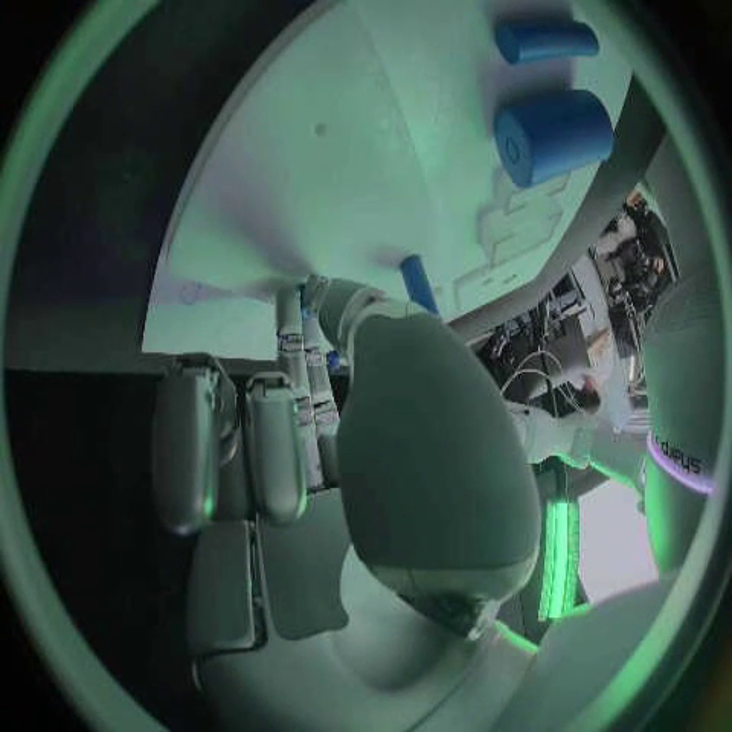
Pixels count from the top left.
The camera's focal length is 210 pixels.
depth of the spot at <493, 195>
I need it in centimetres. About 10.5 centimetres
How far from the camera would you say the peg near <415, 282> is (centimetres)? About 13.0 centimetres
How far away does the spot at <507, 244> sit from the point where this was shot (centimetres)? About 13.2 centimetres
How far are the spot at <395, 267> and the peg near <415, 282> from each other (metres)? About 0.024 metres
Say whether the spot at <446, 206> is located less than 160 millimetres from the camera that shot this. Yes
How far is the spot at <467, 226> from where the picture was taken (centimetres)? About 13.2 centimetres
